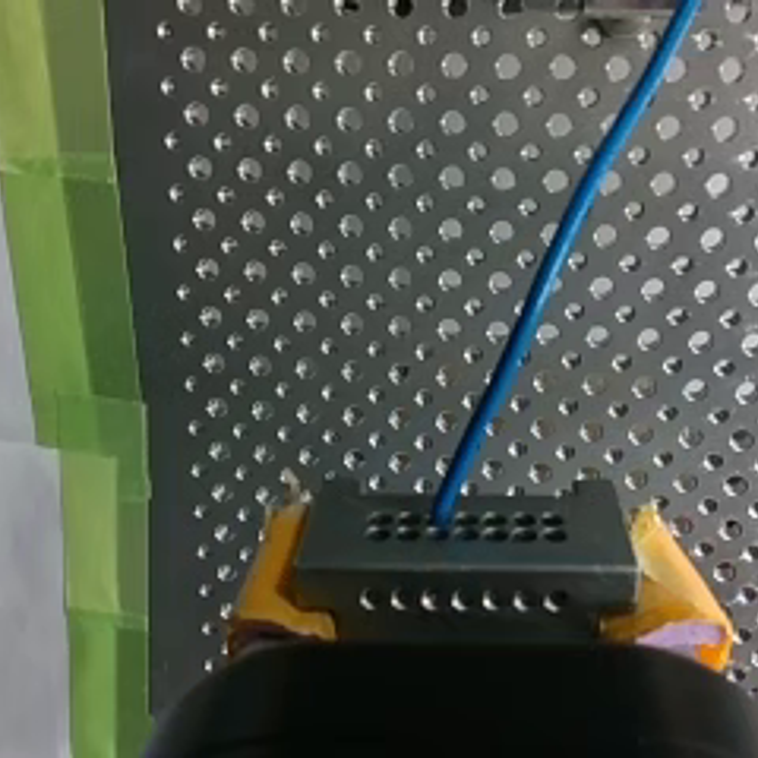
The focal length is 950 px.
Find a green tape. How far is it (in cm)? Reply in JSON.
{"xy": [67, 238], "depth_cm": 39.1}
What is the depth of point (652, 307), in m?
0.373
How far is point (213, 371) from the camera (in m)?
0.404
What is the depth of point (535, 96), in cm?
35.4
